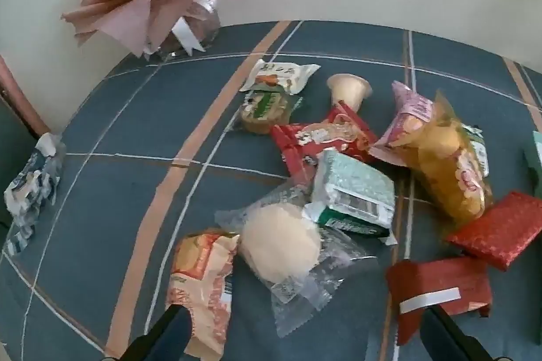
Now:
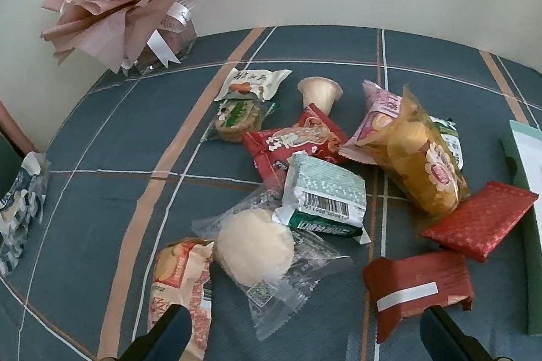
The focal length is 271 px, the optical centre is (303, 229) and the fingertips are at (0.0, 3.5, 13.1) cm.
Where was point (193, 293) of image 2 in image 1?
[214, 286]
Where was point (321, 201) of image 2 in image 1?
[352, 200]
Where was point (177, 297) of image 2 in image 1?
[197, 289]
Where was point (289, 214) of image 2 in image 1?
[319, 211]
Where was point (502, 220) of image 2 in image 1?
[524, 231]
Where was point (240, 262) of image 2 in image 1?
[266, 257]
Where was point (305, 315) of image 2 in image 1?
[327, 314]
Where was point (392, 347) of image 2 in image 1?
[410, 350]
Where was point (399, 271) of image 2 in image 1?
[423, 275]
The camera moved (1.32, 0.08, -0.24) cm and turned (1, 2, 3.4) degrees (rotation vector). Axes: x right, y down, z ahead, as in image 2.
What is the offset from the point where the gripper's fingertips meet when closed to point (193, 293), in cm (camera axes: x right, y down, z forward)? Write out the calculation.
Same point in image 1: (214, 286)
Lens distortion: too large to triangulate
Depth by eye: about 17.7 cm
Right of the camera: about -7.9 cm
Down from the camera: about 4.5 cm
From the fingertips = (right, down, depth) - fingertips = (-7.9, 4.5, 17.7) - (0.0, 3.5, 13.1) = (-7.9, 1.0, 4.6) cm
If I closed now, would that point be between the fingertips? no
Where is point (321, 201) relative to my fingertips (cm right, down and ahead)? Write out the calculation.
Same point in image 1: (352, 200)
Lens distortion: small
Without the rotation = (352, 200) rotated by (-1, -2, -3.4) degrees = (341, 202)
Parallax in x = 341 - 321 = 20 px
Pixels from centre = 341 - 303 = 38 px
Depth = (focal length * move right - pixels from centre * move ahead) / parallax = (271 * 1.32 - 38 * (-0.24)) / 20 = (357.72 - (-9.12)) / 20 = 366.84 / 20 = 18.3 cm
Right of the camera = (x - centre x) * depth / focal length = (321 - 303) * 18.3 / 271 = 1.2 cm
Down from the camera = (y - centre y) * depth / focal length = (201 - 229) * 18.3 / 271 = -1.9 cm
From the fingertips = (right, down, depth) - fingertips = (1.2, -1.9, 18.3) - (0.0, 3.5, 13.1) = (1.2, -5.4, 5.2) cm
If I closed now, would that point be between the fingertips? no
